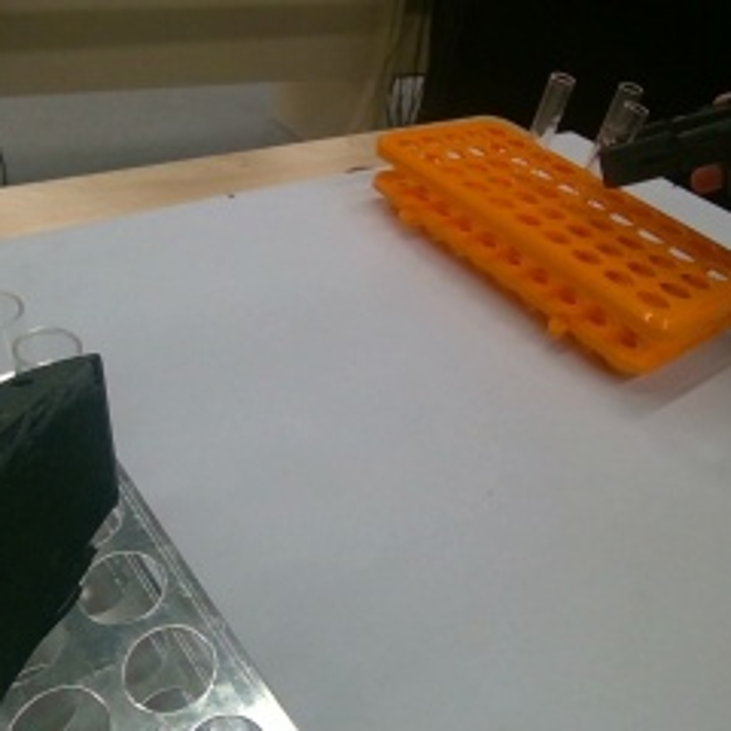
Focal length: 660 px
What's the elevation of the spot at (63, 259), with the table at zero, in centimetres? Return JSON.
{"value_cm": 0.0}

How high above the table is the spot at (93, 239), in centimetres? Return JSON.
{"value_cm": 0.0}

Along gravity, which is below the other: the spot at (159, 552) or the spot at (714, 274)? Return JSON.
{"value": "spot at (714, 274)"}

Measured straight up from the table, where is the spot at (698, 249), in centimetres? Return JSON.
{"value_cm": 4.4}

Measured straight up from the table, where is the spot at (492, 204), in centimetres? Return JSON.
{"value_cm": 4.8}

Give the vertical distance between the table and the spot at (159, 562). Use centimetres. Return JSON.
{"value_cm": 7.1}

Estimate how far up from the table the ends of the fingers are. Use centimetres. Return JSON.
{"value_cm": 14.8}

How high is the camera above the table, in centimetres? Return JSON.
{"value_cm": 21.9}

